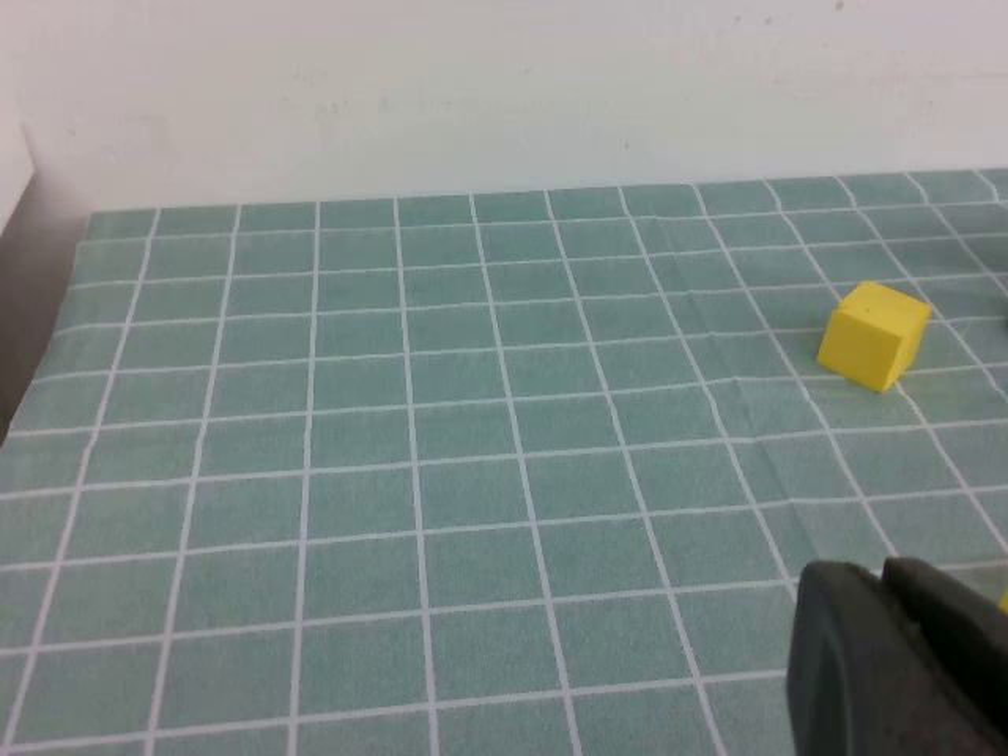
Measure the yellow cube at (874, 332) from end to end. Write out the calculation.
Physical size ≈ 4.8 cm
Edges: (855, 380), (892, 289)
Size in pixels = √((892 - 855)² + (380 - 289)²) = 98 px
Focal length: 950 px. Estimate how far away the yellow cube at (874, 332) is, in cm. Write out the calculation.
Distance from the camera = focal length × physical size / size in pixels = 950 × 4.8 / 98 = 46.5 cm
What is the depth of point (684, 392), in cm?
47.1
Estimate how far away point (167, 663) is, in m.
0.351
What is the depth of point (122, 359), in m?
0.485
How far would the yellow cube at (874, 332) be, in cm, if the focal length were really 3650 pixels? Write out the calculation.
Distance from the camera = focal length × physical size / size in pixels = 3650 × 4.8 / 98 = 178.8 cm
